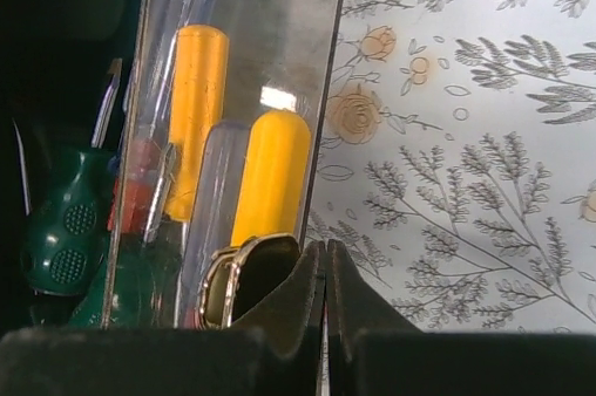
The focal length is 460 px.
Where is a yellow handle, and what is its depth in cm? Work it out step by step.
Position in the image: (279, 134)
Edge pixels: (243, 175), (301, 185)
Apparent size = sqrt((301 - 243)**2 + (185 - 175)**2) = 59 px
Actual size ~ 1.9 cm
Distance = focal length * actual size / apparent size = 460 * 1.9 / 59 = 14.8 cm
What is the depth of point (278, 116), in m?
0.147
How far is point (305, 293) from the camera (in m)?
0.097
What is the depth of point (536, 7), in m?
0.199
